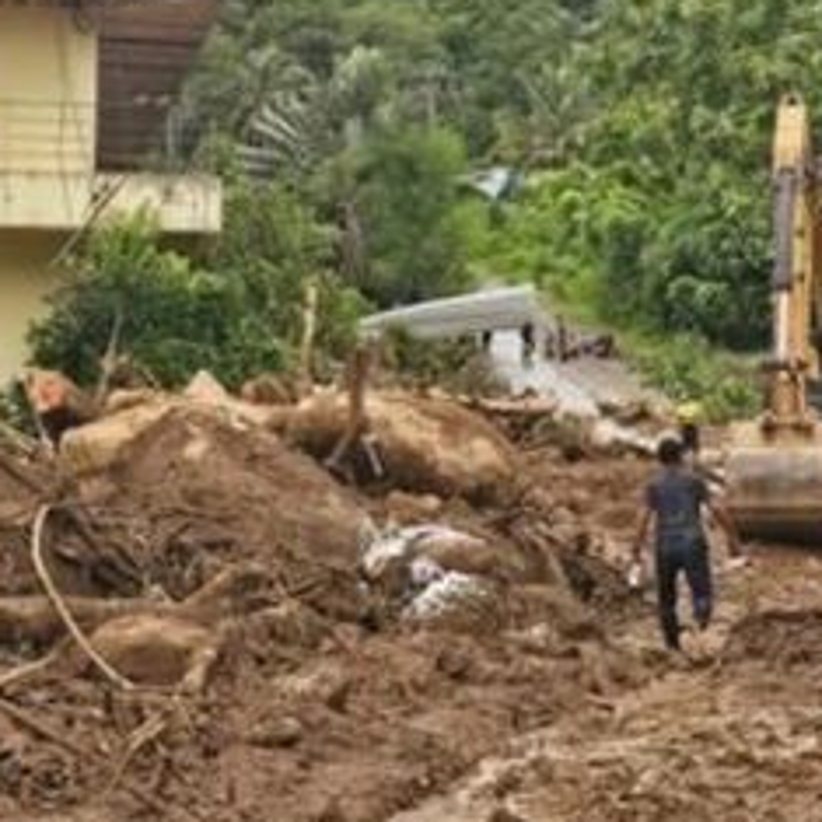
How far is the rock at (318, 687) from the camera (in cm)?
1185.2
